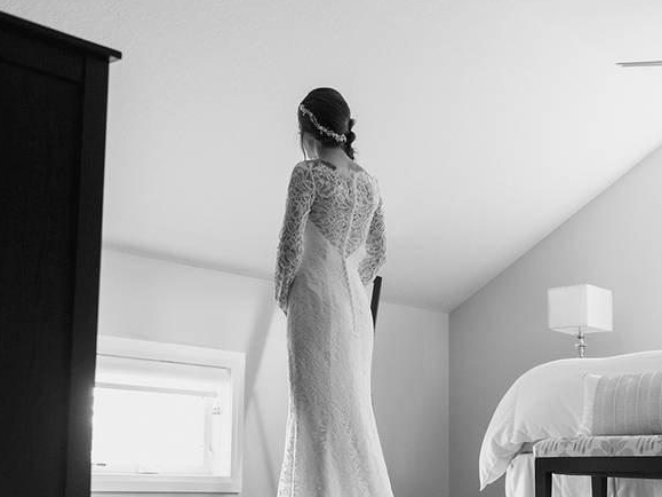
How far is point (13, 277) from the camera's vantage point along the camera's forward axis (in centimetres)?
158

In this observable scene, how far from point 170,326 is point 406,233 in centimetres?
163

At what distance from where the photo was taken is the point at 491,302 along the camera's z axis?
755cm

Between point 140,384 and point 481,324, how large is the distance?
2.75m

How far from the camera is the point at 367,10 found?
197 inches

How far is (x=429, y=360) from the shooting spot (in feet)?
24.6

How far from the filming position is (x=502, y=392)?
24.0ft

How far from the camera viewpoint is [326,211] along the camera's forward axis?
3.37 m

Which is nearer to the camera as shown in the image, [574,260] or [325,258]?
[325,258]

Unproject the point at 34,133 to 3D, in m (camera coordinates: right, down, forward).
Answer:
(-0.45, -0.17, 1.66)

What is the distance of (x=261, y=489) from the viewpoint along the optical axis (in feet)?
20.4

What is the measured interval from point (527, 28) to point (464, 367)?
9.07 feet

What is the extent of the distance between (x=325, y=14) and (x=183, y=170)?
3.61ft

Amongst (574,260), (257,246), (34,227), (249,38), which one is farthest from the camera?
(574,260)

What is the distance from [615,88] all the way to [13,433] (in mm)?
5381

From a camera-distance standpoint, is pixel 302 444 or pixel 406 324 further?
pixel 406 324

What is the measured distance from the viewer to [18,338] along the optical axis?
5.14ft

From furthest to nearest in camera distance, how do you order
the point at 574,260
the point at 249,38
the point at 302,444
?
the point at 574,260 > the point at 249,38 > the point at 302,444

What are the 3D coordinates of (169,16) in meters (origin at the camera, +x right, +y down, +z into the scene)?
(-0.67, -0.96, 4.58)

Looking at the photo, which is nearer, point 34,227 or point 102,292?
point 34,227

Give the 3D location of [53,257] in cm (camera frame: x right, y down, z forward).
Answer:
(-42, 1, 163)

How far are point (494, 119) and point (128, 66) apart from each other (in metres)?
2.27

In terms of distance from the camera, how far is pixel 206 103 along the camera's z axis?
16.8 feet
